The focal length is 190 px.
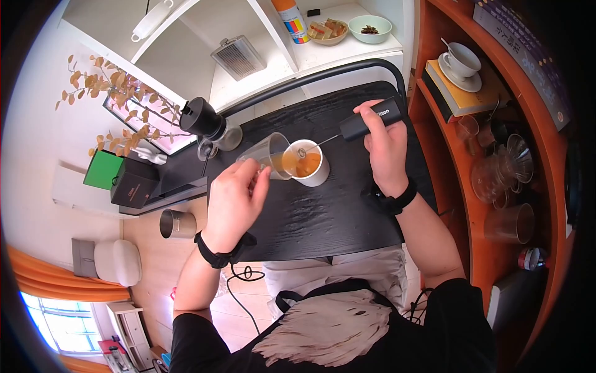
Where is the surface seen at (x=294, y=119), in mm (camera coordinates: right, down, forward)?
(10, -163, 483)

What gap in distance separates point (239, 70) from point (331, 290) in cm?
70.5

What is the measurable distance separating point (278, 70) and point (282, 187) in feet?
1.199

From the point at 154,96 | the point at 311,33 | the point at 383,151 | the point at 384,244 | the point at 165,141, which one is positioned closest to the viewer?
the point at 383,151

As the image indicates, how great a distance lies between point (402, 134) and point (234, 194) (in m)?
0.248

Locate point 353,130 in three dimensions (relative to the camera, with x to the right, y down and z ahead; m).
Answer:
(0.093, -0.077, 0.266)

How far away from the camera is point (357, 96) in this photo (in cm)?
42.7

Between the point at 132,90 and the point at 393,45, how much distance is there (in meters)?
0.967

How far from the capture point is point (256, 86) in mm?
544

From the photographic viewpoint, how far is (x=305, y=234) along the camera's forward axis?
1.333 feet

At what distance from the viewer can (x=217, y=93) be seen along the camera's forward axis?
0.616 metres

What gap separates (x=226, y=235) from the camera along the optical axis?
25.9 centimetres

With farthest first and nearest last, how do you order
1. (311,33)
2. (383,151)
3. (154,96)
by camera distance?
(154,96)
(311,33)
(383,151)

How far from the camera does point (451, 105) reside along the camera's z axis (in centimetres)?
32.2

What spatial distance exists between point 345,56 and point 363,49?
0.063 m

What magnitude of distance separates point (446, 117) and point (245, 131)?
582 millimetres

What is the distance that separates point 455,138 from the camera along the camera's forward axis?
0.363 metres

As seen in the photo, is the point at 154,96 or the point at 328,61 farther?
the point at 154,96

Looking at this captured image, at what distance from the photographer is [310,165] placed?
0.425 m

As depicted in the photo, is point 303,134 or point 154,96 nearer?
point 303,134

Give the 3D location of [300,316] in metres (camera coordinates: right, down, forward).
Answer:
(0.020, 0.274, 0.319)

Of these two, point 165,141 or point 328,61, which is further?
point 165,141

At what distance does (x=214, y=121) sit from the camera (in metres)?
0.434
